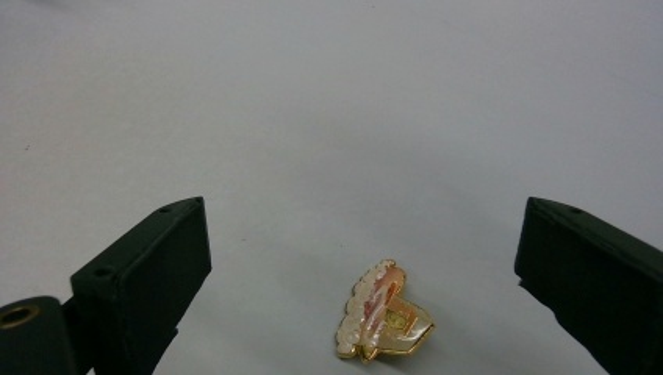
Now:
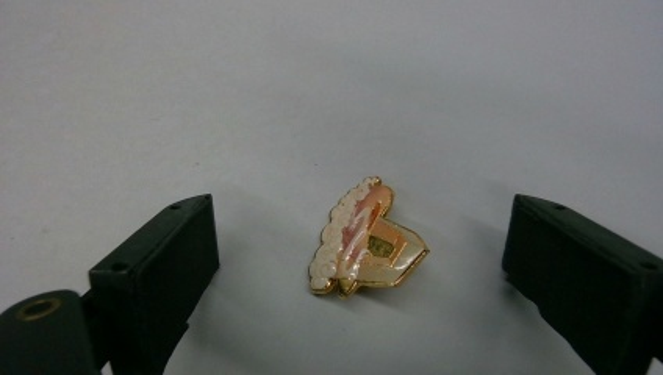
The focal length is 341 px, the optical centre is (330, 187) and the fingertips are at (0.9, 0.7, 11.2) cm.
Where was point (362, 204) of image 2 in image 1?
[380, 282]
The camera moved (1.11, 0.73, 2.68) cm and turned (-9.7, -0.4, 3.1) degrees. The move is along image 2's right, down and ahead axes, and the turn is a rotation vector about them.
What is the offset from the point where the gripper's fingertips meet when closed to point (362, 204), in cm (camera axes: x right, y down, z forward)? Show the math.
Same point in image 1: (380, 282)
Lens distortion: small
Corrected for the turn = (380, 282) rotated by (9.7, 0.4, -3.1) degrees = (384, 219)
Parallax in x = 384 - 362 = 22 px
Pixels from centre = 384 - 330 = 54 px
Depth = (focal length * move right - pixels from centre * move ahead) / parallax = (341 * 1.11 - 54 * 2.68) / 22 = (378.51 - 144.72) / 22 = 233.79 / 22 = 10.6 cm
Right of the camera = (x - centre x) * depth / focal length = (362 - 330) * 10.6 / 341 = 1.0 cm
Down from the camera = (y - centre y) * depth / focal length = (204 - 187) * 10.6 / 341 = 0.5 cm
Offset = (right, down, depth) - fingertips = (1.0, 0.5, 10.6) - (0.9, 0.7, 11.2) = (0.1, -0.2, -0.6) cm
Between the fingers? yes
